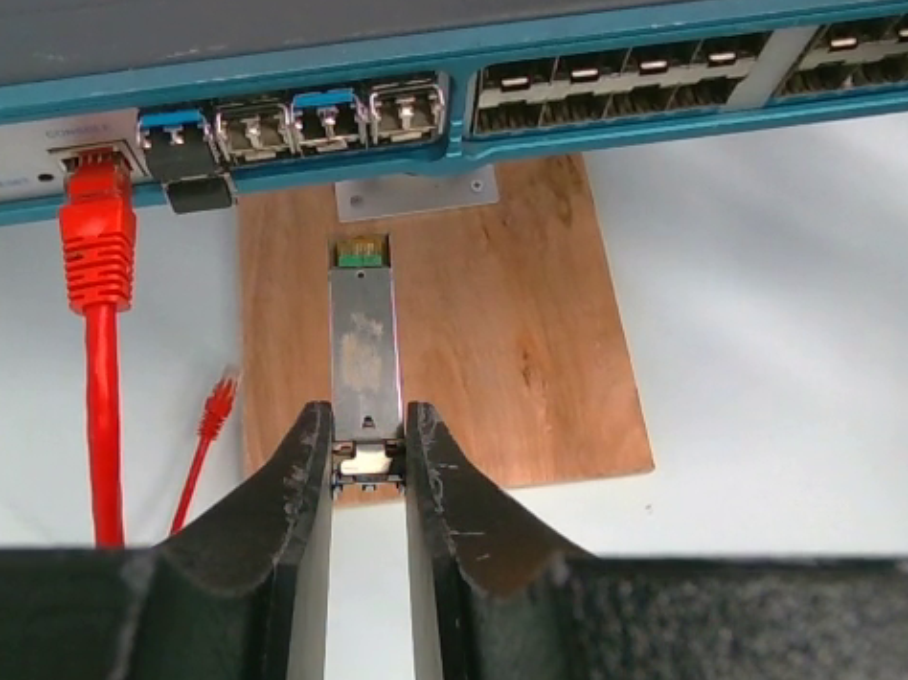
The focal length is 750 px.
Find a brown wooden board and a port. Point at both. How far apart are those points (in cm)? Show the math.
Brown wooden board: pixel (512, 338), depth ≈ 42.5 cm
Port: pixel (405, 112), depth ≈ 14.2 cm
Offset across the image ≈ 8.3 cm
Depth offset = 42.5 − 14.2 = 28.3 cm
Straight-line distance = √(offset across the image² + depth offset²) = √(8.3² + 28.3²) = 29.5 cm
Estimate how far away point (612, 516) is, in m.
0.398
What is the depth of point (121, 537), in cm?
14.9
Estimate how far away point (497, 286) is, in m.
0.436
